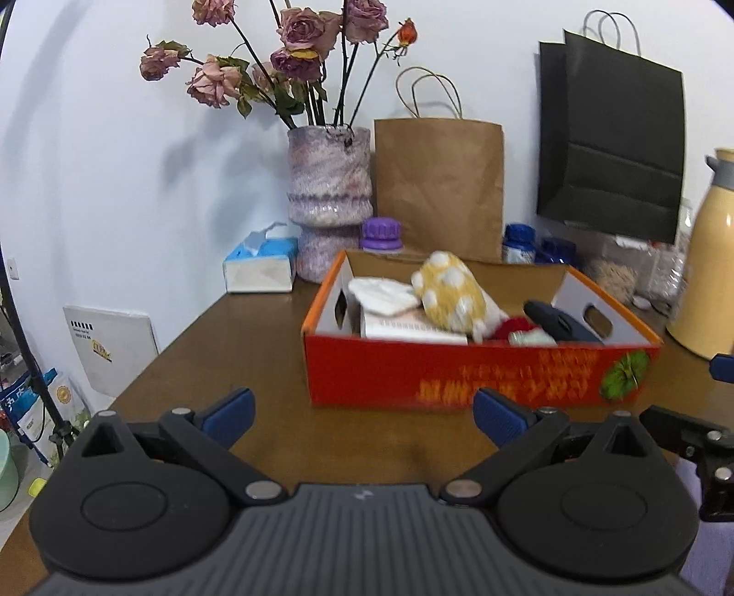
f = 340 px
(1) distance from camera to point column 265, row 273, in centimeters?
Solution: 48.4 cm
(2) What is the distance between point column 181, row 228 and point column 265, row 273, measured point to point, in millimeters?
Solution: 312 mm
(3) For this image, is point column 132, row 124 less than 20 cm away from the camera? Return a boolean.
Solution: false
